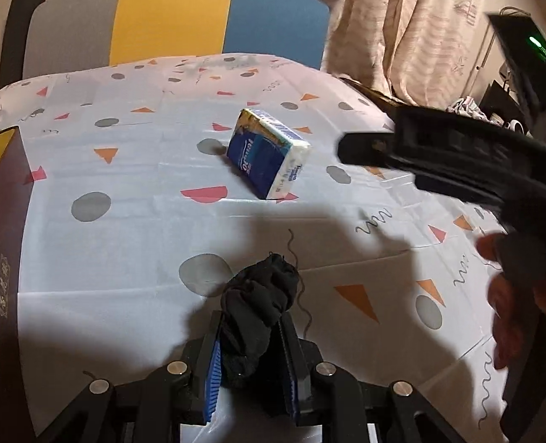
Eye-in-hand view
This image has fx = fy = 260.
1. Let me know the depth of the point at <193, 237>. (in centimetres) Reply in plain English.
From the viewpoint of this photo, the point at <193, 237> is 15.5 centimetres away.
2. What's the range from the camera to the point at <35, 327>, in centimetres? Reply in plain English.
Looking through the camera, the point at <35, 327> is about 7.7 centimetres away.
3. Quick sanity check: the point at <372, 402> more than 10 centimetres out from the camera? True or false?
false
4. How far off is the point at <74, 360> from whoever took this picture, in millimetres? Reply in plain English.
From the viewpoint of this photo, the point at <74, 360> is 76 millimetres away.
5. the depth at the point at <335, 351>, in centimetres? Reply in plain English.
Along the camera's viewing axis, the point at <335, 351> is 12.3 centimetres out.
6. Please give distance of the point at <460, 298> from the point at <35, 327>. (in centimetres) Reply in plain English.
The distance separating the point at <460, 298> and the point at <35, 327> is roughly 31.2 centimetres.
